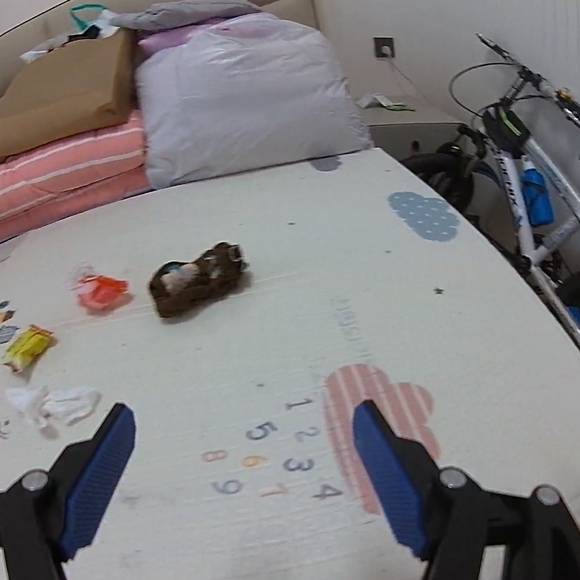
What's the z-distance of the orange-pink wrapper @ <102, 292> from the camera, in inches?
About 18.5 in.
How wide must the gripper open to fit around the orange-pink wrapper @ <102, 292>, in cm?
About 5.3 cm.
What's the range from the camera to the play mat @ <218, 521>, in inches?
About 10.7 in.
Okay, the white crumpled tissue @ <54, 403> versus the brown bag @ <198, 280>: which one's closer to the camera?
The white crumpled tissue.
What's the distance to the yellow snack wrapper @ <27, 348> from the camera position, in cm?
About 42.4 cm.
